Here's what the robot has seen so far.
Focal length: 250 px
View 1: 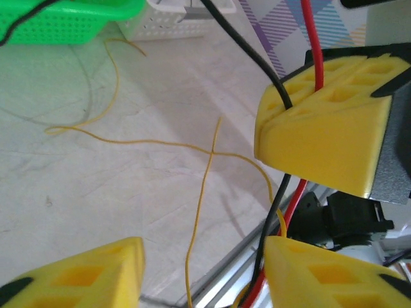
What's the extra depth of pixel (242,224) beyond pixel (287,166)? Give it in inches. 12 inches
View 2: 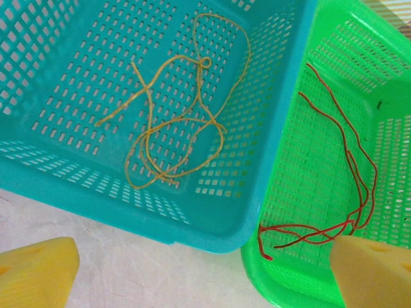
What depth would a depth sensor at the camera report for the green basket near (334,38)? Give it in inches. 14 inches
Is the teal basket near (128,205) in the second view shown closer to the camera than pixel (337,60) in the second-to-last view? No
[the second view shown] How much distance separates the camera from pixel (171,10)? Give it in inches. 13 inches
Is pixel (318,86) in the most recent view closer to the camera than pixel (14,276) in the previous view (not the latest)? No
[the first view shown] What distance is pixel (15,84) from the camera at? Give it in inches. 10 inches
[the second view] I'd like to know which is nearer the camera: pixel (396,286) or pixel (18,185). Pixel (396,286)
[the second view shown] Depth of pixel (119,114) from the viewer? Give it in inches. 11 inches
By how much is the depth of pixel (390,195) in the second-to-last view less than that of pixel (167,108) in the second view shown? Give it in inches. 9 inches
